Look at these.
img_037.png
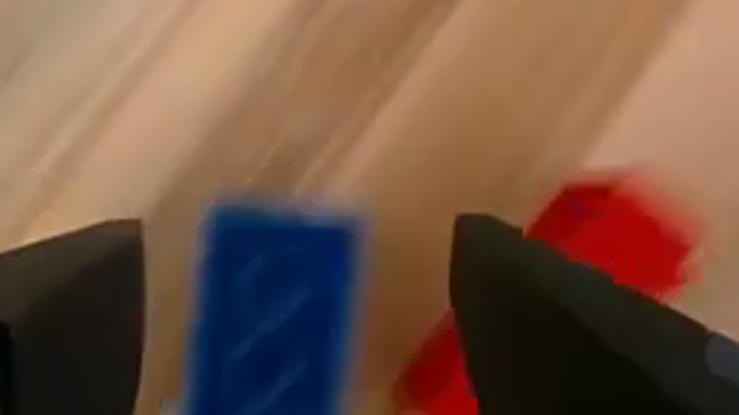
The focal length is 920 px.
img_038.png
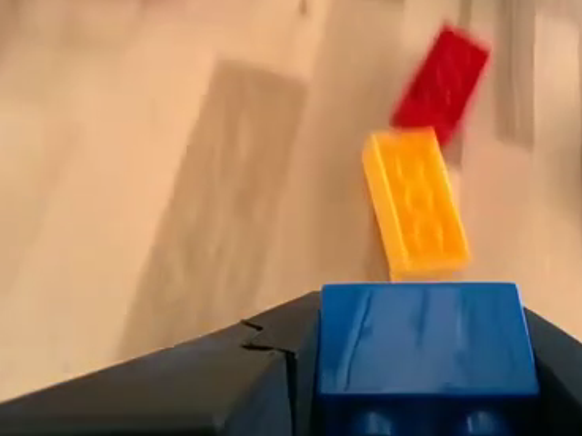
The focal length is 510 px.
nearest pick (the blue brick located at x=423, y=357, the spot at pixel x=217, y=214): blue brick located at x=423, y=357
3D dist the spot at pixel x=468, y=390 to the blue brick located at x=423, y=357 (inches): 0.3
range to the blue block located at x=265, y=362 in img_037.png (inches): 7.8
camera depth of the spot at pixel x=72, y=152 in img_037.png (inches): 8.3
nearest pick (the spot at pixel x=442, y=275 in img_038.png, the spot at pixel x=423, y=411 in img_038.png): spot at pixel x=423, y=411 in img_038.png
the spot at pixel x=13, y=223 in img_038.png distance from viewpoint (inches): 8.6
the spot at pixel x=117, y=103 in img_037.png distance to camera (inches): 8.3
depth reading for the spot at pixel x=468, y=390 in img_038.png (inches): 2.6
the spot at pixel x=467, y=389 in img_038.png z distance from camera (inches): 2.6
